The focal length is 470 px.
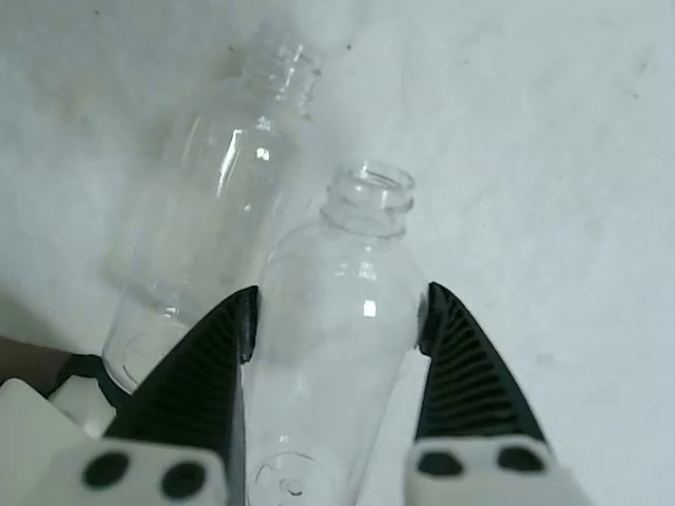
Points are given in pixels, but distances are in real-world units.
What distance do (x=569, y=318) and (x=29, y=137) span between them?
0.699ft

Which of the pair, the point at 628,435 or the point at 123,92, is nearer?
the point at 123,92

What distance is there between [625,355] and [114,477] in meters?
0.211

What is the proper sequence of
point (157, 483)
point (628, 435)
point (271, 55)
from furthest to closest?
1. point (628, 435)
2. point (271, 55)
3. point (157, 483)

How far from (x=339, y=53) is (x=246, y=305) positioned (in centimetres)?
8.6

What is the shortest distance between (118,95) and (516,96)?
0.131 meters

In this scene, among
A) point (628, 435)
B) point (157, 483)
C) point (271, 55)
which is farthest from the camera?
point (628, 435)

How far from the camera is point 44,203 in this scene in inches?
6.53

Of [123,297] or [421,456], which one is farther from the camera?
[123,297]

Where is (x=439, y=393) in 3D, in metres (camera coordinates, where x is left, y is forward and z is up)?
(-0.019, 0.099, -0.029)

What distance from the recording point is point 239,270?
7.05 inches

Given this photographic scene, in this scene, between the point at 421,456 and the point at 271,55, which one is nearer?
the point at 421,456

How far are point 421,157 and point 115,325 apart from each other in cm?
13.4

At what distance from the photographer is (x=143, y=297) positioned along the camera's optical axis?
182 mm

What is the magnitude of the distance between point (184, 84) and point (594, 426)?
22.8 cm

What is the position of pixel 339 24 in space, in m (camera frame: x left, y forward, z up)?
(0.002, 0.150, 0.072)

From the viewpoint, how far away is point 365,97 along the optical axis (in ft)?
0.521

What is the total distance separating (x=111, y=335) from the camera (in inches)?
7.43

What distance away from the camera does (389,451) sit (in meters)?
0.228

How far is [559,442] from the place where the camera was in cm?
22.7

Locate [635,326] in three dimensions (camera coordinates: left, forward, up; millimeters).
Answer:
(-123, 204, -31)

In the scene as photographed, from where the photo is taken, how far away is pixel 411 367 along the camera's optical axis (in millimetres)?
206

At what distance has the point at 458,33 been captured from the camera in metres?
0.153
